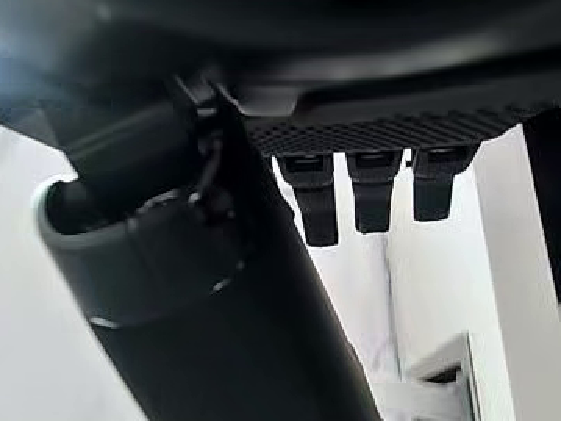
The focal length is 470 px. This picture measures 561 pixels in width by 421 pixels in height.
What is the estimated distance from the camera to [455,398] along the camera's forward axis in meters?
0.35

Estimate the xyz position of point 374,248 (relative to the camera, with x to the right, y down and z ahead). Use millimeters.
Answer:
(169, 68, 831)

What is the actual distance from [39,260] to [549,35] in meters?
0.98

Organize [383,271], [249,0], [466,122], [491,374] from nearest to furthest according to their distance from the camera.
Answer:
[249,0] → [466,122] → [491,374] → [383,271]

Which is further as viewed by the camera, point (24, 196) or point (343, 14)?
point (24, 196)

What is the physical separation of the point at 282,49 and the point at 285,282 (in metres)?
0.03

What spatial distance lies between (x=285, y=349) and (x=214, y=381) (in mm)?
10

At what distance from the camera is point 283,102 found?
0.185ft

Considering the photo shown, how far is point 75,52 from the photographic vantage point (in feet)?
0.17

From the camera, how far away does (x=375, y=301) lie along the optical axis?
2.585 feet

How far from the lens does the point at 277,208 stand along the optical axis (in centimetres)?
6.4

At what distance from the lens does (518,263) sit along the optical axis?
28.7 centimetres

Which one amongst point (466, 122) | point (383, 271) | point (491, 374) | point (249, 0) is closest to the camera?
point (249, 0)

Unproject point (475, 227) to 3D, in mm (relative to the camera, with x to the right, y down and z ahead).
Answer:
(131, 12, 306)

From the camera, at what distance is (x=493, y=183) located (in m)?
0.31

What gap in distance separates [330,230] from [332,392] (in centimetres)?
10.3

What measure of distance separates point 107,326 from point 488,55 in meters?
0.05

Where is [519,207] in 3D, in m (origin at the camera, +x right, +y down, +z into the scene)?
(0.159, -0.002, 0.305)

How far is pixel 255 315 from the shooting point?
60mm

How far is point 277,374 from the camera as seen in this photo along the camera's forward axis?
61 millimetres

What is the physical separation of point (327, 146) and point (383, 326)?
0.73 meters

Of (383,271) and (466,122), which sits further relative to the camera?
(383,271)
